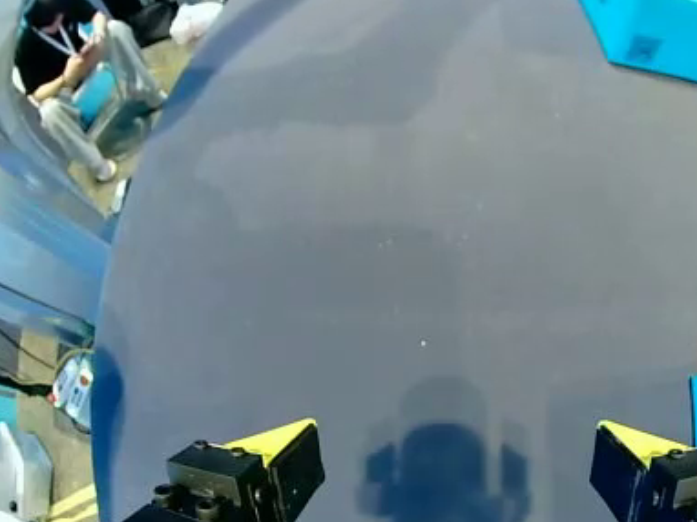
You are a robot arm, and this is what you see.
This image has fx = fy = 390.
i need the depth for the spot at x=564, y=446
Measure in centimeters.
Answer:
The spot at x=564, y=446 sits about 24.5 cm away.
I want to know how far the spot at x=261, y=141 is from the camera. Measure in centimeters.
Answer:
That's 43.3 cm.
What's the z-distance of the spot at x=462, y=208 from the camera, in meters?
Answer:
It's 0.341 m away.
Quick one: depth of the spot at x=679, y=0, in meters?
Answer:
Around 0.242 m.
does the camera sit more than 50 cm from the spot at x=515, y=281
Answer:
nope
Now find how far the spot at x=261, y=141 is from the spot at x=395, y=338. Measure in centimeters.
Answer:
Straight line: 27.7 cm.
